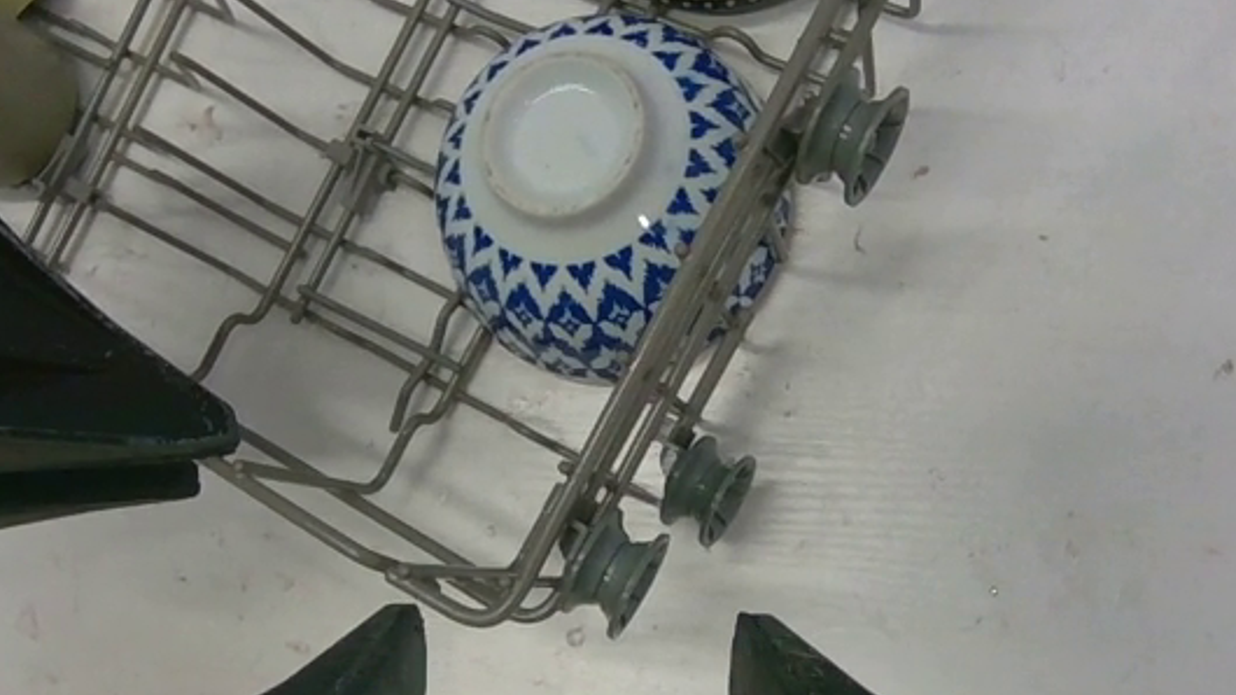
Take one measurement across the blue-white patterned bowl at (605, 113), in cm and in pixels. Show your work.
Real size ≈ 10.4 cm
Opposite edges: (489, 331), (658, 21)
Apparent size = √((658 − 489)² + (331 − 21)²) = 353 px
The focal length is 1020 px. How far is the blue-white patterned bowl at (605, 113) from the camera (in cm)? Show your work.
Distance = focal length × real size / apparent size = 1020 × 10.4 / 353 = 30.1 cm
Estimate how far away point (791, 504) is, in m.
0.317
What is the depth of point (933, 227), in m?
0.314
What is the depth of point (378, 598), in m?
0.356
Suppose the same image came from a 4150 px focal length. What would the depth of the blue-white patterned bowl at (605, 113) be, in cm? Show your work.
Distance = focal length × real size / apparent size = 4150 × 10.4 / 353 = 122.3 cm
